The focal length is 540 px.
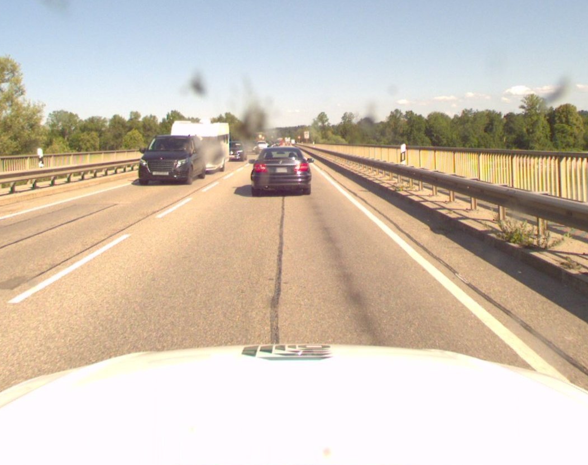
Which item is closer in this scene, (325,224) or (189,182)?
(325,224)

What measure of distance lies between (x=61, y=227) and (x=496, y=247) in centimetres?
729

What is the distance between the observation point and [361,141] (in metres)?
32.4

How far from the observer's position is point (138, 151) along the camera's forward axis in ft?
105

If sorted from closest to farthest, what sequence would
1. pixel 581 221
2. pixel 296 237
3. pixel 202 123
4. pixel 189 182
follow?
pixel 581 221 → pixel 296 237 → pixel 189 182 → pixel 202 123

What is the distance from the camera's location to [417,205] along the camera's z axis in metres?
11.6

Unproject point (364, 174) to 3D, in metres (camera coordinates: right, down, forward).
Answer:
(2.62, -2.20, 20.33)

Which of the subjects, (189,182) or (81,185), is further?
(189,182)

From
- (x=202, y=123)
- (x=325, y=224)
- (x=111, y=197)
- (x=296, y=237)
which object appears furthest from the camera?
(x=202, y=123)

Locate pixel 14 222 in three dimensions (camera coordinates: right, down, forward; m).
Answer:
(-5.57, -0.21, 10.70)

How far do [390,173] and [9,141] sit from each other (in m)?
14.1

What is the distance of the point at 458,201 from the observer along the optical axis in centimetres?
1089

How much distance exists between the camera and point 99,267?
6.55 metres

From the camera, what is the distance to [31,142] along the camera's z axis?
24.3m

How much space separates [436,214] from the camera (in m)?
10.3

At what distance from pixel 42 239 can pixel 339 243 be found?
471 centimetres

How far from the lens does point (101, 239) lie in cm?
858

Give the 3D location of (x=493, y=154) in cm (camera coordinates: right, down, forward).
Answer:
(436, -172, 1195)

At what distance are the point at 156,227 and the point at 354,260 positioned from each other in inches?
171

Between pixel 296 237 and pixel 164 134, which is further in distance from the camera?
pixel 164 134

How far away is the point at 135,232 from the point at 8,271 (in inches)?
107

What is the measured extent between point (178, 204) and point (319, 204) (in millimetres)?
3464

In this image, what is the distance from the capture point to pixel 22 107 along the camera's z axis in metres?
21.2
